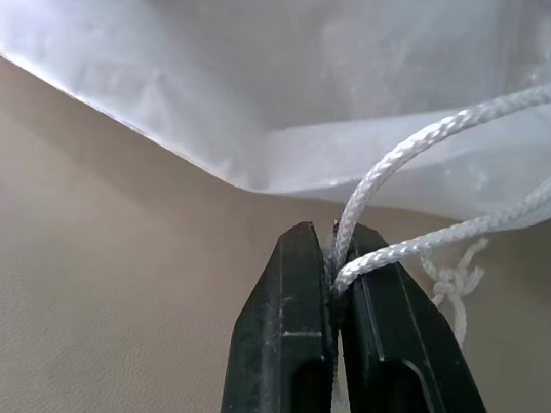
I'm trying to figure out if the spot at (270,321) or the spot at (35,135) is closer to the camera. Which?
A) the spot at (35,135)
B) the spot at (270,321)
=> B) the spot at (270,321)
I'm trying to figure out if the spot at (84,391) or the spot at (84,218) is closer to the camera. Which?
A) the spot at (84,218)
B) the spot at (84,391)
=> B) the spot at (84,391)
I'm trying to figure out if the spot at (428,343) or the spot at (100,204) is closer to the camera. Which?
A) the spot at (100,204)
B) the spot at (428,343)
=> B) the spot at (428,343)
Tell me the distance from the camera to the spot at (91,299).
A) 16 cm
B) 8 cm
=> A) 16 cm
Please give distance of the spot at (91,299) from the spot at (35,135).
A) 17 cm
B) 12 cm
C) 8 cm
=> C) 8 cm
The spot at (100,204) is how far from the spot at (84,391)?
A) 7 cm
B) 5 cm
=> A) 7 cm
